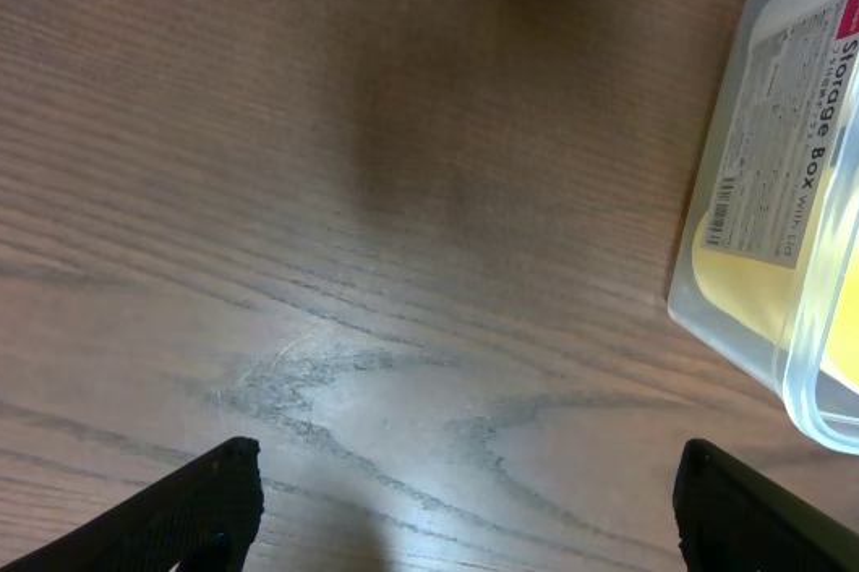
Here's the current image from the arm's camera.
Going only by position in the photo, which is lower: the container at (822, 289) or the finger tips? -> the finger tips
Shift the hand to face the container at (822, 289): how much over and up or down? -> right by 9.3 centimetres, up by 1.1 centimetres
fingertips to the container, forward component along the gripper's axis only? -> 5.3 centimetres
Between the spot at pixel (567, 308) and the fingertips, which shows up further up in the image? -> the spot at pixel (567, 308)
